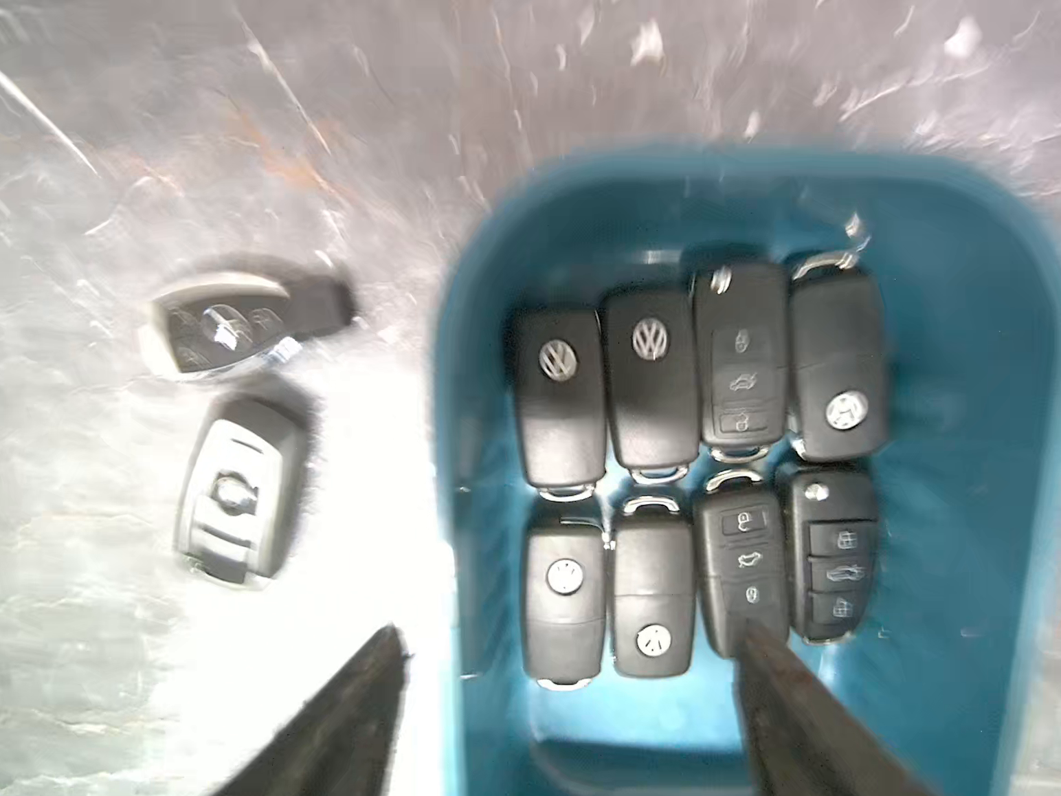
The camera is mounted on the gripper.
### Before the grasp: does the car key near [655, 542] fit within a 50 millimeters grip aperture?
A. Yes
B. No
A

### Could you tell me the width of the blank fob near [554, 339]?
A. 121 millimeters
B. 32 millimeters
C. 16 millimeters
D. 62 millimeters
B

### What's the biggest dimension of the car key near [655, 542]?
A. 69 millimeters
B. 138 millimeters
A

